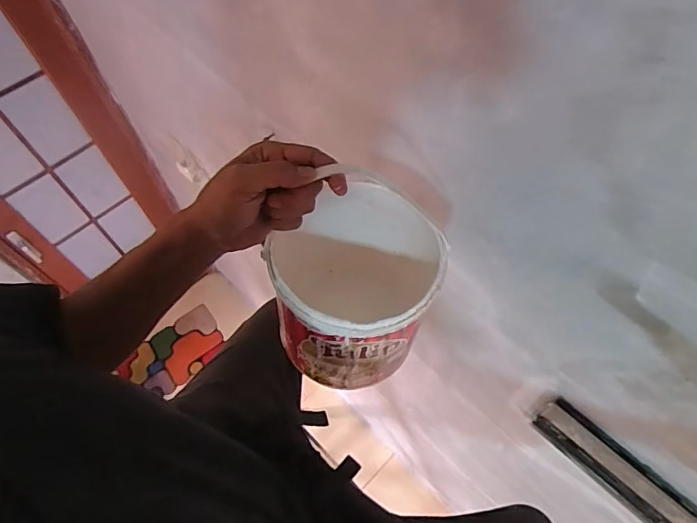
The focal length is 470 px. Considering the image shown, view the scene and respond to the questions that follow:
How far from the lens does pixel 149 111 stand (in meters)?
1.483

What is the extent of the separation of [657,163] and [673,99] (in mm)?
57

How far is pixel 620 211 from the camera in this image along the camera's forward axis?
1.403ft

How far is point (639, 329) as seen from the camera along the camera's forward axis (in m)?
0.505

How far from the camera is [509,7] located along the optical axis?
36.3 cm

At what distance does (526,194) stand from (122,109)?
142.7cm

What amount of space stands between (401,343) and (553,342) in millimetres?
272

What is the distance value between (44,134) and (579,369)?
1.585 metres

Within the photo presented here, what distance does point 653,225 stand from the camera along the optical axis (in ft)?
1.355

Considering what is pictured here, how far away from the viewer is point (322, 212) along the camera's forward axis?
21.11 inches

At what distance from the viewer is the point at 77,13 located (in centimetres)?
122.7

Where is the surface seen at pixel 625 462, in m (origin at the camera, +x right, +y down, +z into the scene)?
(0.413, 0.300, 0.696)

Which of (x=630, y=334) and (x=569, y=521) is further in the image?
(x=569, y=521)

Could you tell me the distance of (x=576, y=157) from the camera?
0.425 m

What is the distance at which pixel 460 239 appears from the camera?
634mm

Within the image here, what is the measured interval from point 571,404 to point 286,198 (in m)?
0.566

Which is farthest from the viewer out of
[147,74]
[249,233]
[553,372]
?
[147,74]

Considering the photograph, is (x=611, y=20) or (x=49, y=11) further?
(x=49, y=11)

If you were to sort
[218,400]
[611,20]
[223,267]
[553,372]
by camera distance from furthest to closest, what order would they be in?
[223,267] > [553,372] > [218,400] > [611,20]

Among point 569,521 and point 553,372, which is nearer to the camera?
point 553,372

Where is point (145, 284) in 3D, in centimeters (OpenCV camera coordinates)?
(-19.0, 2.1, 43.8)

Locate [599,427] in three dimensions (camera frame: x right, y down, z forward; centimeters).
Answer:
(36.8, 24.3, 68.5)

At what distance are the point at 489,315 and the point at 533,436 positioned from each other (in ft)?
1.068
